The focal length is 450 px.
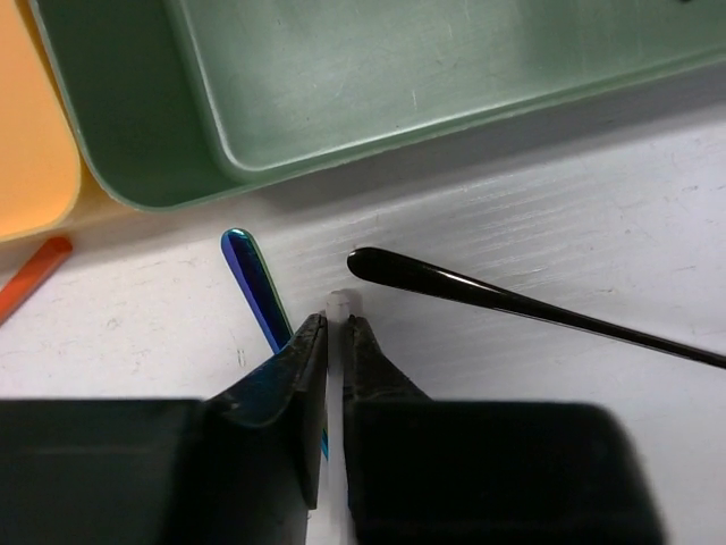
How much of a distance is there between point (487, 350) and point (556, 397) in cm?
2.9

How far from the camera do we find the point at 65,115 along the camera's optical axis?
0.280 feet

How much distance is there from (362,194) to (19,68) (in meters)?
0.118

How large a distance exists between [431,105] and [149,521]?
0.127m

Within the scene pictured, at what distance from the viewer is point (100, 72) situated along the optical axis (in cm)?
9.3

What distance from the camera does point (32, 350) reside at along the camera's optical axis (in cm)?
17.0

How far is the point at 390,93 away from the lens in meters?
0.131

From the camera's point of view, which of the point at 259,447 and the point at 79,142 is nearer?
the point at 259,447

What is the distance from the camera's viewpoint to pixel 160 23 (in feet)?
0.401

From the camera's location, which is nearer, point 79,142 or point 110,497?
point 110,497

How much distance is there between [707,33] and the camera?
118 millimetres

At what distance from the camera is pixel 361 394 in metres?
0.082

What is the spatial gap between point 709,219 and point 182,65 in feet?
0.532

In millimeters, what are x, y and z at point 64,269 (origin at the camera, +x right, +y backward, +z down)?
(-105, -160, -3)

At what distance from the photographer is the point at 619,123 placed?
0.127 metres

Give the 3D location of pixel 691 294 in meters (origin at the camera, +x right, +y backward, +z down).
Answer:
(0.104, -0.136, 0.005)

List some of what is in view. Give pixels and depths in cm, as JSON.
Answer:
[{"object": "white chopstick", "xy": [342, 302], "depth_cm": 14.9}, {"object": "blue iridescent handle", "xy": [255, 283], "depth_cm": 15.1}, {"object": "green tray", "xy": [397, 92], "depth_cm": 13.1}]

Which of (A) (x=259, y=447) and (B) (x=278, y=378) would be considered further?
(B) (x=278, y=378)
